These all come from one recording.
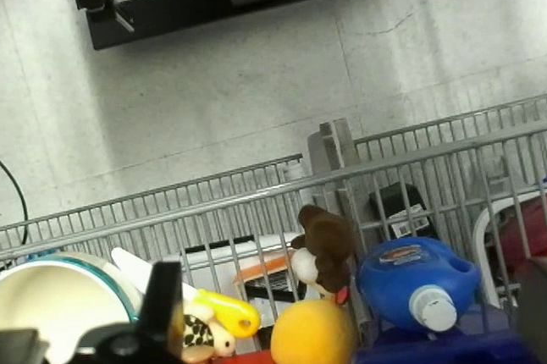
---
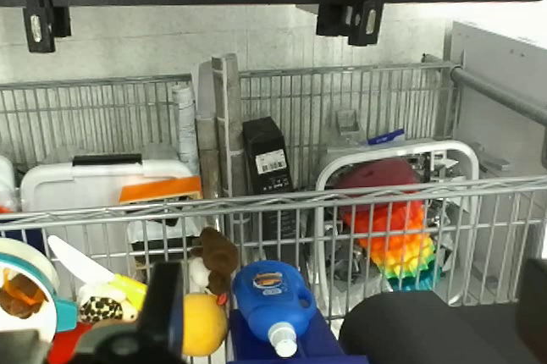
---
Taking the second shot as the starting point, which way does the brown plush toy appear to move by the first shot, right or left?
right

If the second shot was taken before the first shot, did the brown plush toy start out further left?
yes

